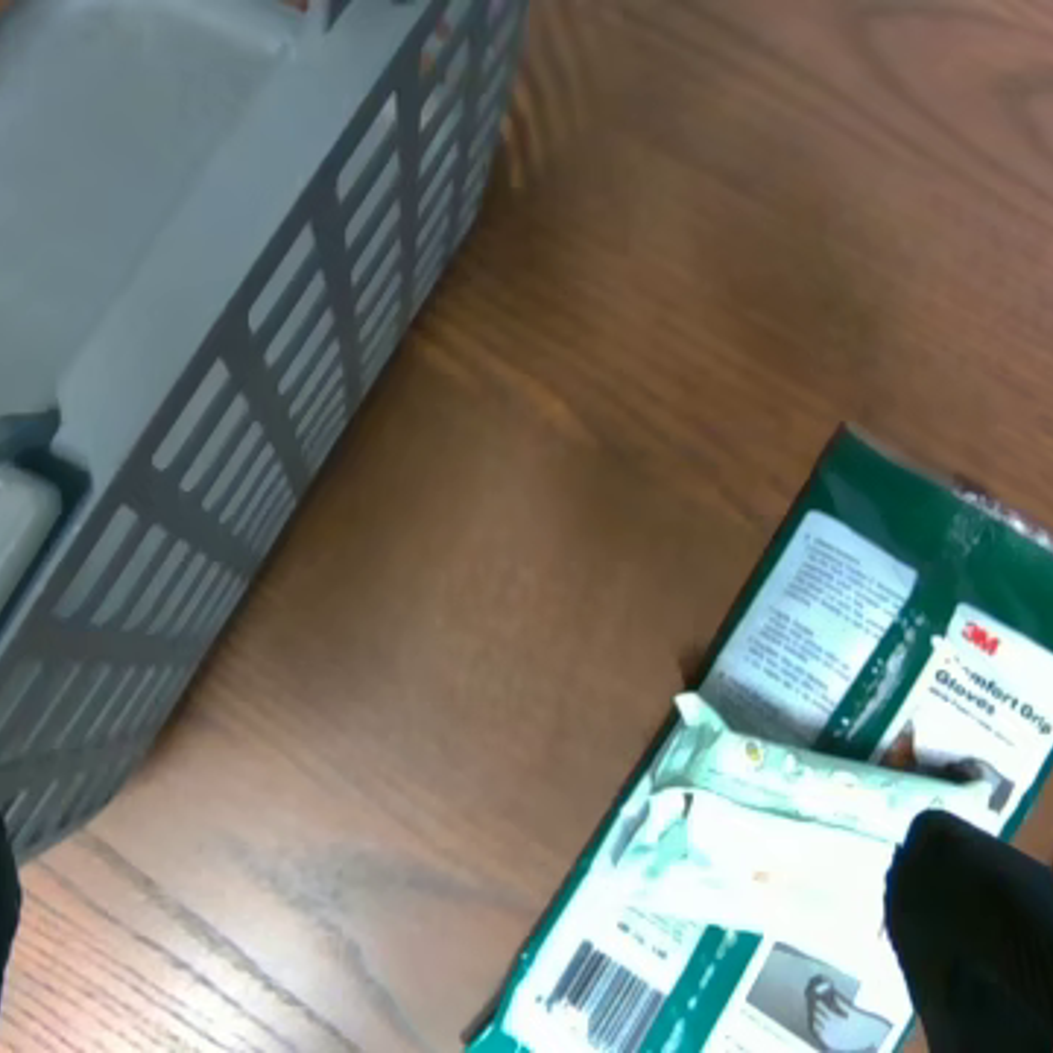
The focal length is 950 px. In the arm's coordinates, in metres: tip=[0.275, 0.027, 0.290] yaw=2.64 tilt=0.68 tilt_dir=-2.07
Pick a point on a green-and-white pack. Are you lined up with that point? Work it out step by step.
Green-and-white pack: at (925, 633)
Spot straight below the gripper: (437, 770)
Error right in the picture: about 0.196 m
Error up in the picture: about 0.056 m
Picture right, in the arm's axes = (cos(yaw), sin(yaw)) = (cos(2.64), sin(2.64)) = (-0.877, 0.481)
Picture up, in the arm's axes = (-sin(yaw), cos(yaw)) = (-0.481, -0.877)
Move = error right * picture right + error up * picture up = 0.196 * (-0.877, 0.481) + 0.056 * (-0.481, -0.877) = (-0.199, 0.045) m
Goal = tip + move = (0.275, 0.027) + (-0.199, 0.045) = (0.076, 0.072) m
Distance to move = sqrt((-0.199)^2 + 0.045^2) = 0.204 m
Lined up (within 0.02 m)? 0.204 >= 0.02, so no
